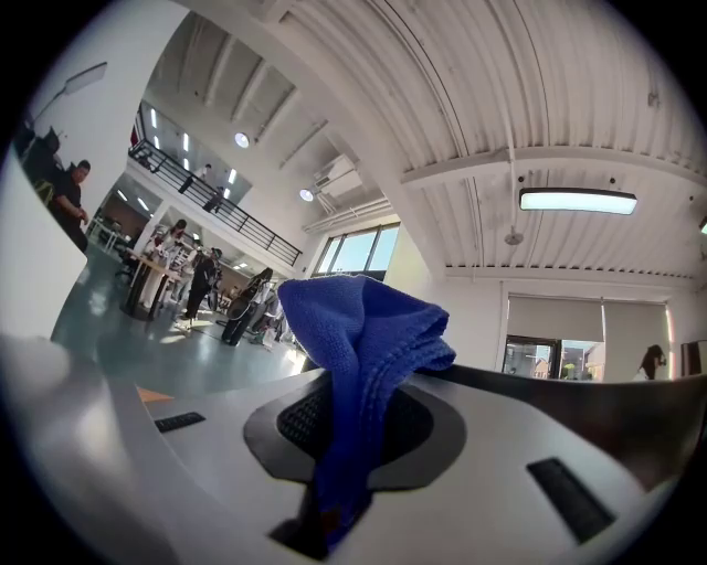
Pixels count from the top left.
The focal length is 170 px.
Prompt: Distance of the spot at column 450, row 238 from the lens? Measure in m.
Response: 2.24

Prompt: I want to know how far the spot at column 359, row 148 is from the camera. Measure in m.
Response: 1.21

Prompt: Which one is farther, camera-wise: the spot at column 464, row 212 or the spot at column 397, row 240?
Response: spot at column 397, row 240

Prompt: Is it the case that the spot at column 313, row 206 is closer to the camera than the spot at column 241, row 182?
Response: No

